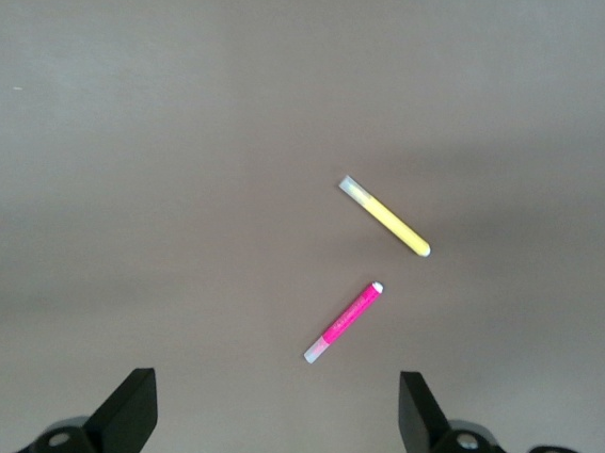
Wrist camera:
What's the distance to the spot at pixel (288, 441) from the camera position, in m? Just the number. 0.568
Is the spot at pixel (290, 451) farther from the camera than the spot at pixel (127, 252)? Reply YES or NO. YES.
what is distance of the spot at pixel (592, 442) to the camera
Use m. Just the number. 0.584
Checking: how far is the spot at pixel (493, 343) from my camera right now, in m? Just the number. 0.527
Compute the depth of the spot at pixel (171, 451) in camera coordinates. Use m. Just the number. 0.566
What's the distance from my viewpoint to the spot at pixel (451, 378), in m? Just the number. 0.543
